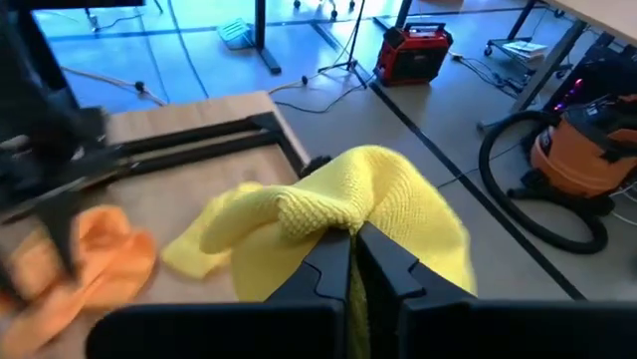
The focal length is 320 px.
3D distance between the surface at (245, 66) and the yellow towel at (342, 221):
2.44 metres
farther of the surface at (62, 171) and the yellow towel at (342, 221):
the surface at (62, 171)
the surface at (354, 224) distance from lens:
0.10 metres
